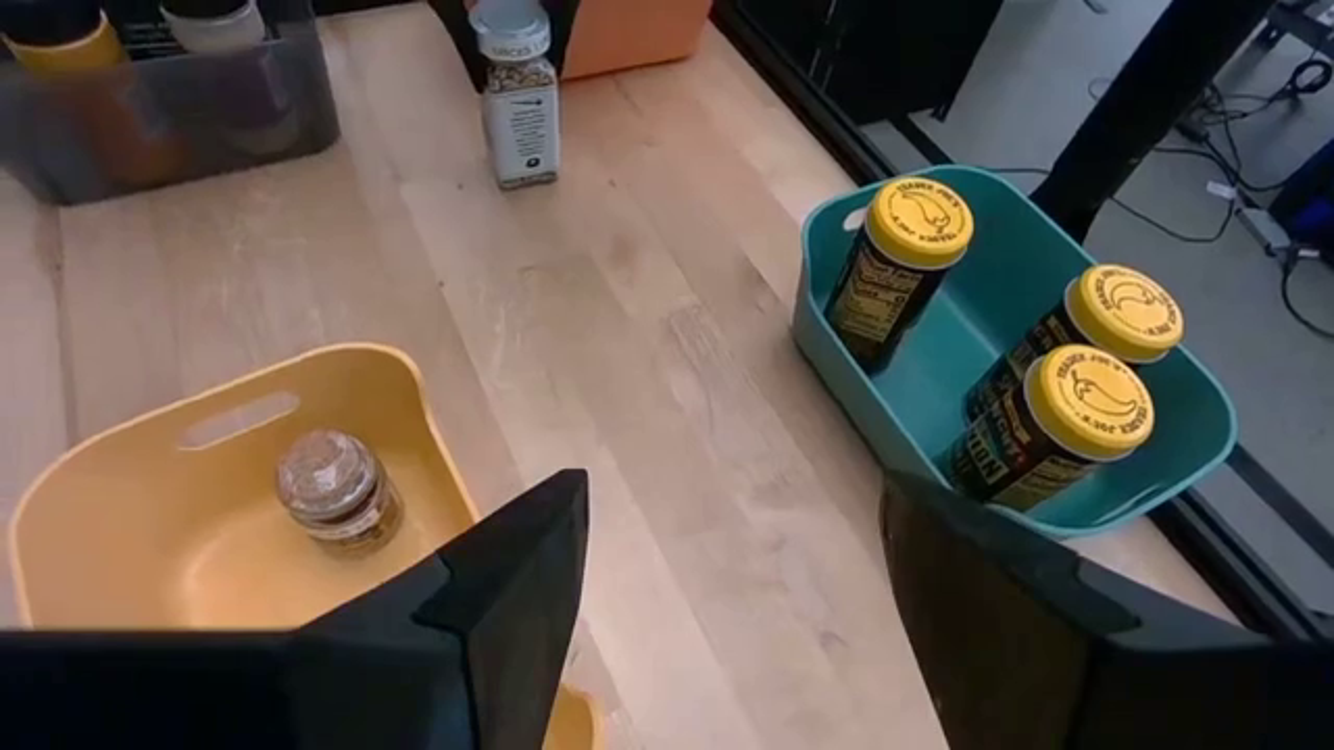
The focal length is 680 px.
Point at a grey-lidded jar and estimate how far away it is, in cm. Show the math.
Location: (336, 488)
Opposite edges: (304, 529), (375, 458)
Size in pixels = √((375 − 304)² + (529 − 458)²) = 100 px
Physical size ≈ 3.9 cm
Distance = focal length × physical size / size in pixels = 680 × 3.9 / 100 = 26.5 cm
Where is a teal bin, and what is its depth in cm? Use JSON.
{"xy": [1003, 288], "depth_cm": 40.5}
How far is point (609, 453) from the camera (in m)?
0.356
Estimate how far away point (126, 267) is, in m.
0.384
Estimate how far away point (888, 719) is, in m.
0.301
